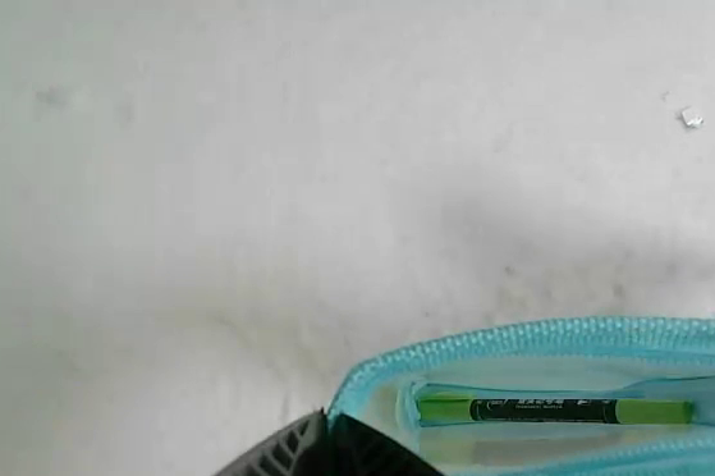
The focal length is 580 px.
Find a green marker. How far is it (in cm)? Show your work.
Location: (440, 408)
Opposite edges: (418, 409), (692, 409)
Span in pixels = 692 - 418 = 274 px
Actual span ≈ 8.5 cm
Distance from the camera = focal length * actual span / span in pixels = 580 * 8.5 / 274 = 18.0 cm
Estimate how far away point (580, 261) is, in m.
0.29
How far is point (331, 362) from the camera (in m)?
0.29
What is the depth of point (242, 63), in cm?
31.0
